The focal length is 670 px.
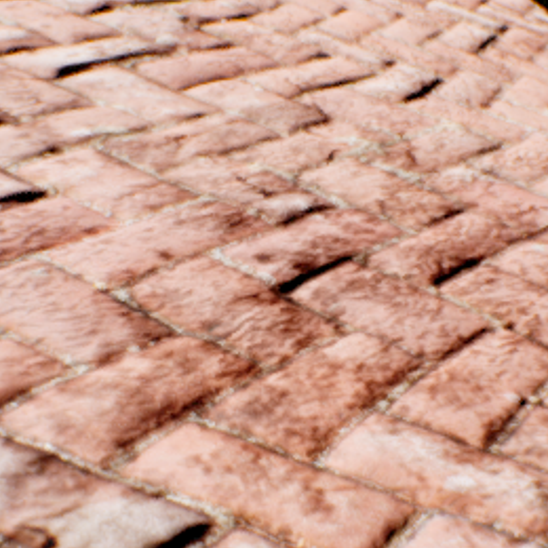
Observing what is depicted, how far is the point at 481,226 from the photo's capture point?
1720 mm

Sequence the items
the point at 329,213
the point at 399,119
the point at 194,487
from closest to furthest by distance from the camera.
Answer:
the point at 194,487 < the point at 329,213 < the point at 399,119

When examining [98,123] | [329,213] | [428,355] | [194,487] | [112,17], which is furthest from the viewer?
[112,17]

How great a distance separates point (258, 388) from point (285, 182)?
66cm

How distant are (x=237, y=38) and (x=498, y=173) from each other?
964mm

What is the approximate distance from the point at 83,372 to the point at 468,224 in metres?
1.03

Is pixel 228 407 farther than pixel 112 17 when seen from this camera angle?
No

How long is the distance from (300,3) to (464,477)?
198cm

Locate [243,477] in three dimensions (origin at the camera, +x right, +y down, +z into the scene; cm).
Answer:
(-5, 34, 109)

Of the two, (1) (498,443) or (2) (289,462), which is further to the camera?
(1) (498,443)

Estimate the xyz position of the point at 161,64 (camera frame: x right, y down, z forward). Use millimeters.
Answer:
(-333, -621, 2047)

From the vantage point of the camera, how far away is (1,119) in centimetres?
171

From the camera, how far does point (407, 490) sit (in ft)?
3.69

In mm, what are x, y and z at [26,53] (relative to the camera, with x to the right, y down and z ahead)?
(-700, -621, 1960)

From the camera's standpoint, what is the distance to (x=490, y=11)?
2.88 m

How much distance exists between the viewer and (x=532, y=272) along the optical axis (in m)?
1.62

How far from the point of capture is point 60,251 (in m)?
1.41

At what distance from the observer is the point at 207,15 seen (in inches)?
92.4

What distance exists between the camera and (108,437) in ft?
3.64

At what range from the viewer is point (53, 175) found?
158cm

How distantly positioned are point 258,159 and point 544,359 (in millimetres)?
860

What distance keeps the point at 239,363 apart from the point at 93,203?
54 cm

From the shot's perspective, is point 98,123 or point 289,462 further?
point 98,123
